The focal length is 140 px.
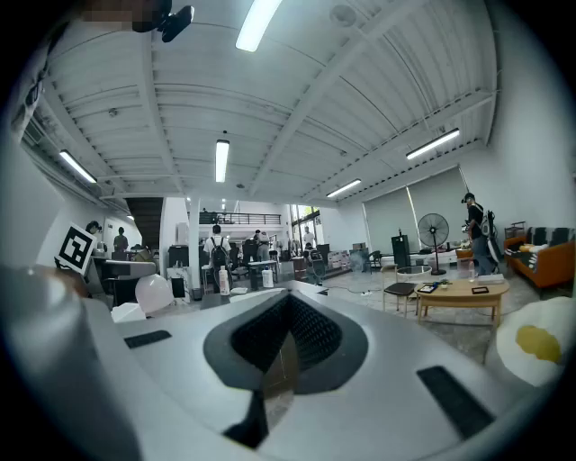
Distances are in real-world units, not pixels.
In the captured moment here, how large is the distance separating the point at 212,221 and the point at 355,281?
5328mm

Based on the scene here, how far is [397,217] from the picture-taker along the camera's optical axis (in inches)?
155.49

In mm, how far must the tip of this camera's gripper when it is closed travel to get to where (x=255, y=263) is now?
3818

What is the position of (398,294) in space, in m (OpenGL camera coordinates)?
(1.279, -0.813, -1.262)

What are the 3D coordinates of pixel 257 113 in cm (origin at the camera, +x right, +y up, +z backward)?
(-46.8, 163.3, -162.6)

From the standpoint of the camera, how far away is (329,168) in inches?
130.59

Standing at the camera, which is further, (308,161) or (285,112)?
(308,161)

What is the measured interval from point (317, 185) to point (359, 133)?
2.236 meters

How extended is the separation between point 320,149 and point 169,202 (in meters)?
4.457

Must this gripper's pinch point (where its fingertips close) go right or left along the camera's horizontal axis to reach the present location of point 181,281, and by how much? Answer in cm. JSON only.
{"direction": "left", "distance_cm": 243.0}

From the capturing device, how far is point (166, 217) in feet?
10.481

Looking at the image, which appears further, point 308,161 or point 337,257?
point 337,257

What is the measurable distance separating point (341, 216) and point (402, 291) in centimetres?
463.0

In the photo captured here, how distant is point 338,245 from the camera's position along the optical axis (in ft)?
18.746

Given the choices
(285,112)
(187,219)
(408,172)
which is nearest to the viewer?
(285,112)

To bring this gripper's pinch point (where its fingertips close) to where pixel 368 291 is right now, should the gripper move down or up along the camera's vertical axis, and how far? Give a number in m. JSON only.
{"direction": "down", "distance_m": 1.352}

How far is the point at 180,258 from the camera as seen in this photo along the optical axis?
117.89 inches

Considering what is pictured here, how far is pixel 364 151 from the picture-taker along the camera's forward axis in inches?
102.22

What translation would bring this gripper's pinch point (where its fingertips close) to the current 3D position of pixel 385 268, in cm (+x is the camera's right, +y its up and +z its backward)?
(131.0, -52.8, -148.8)

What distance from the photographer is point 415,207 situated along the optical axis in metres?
3.414

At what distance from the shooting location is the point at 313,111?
1.642 metres

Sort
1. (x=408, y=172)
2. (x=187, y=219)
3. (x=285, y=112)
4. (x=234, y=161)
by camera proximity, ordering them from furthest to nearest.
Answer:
(x=187, y=219), (x=408, y=172), (x=234, y=161), (x=285, y=112)

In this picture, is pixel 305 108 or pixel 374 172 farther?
pixel 374 172

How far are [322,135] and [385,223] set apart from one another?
3894 millimetres

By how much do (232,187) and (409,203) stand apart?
563.6cm

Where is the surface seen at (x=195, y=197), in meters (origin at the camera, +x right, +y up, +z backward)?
(-2.674, 0.810, -3.380)

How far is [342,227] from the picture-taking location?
5635 millimetres
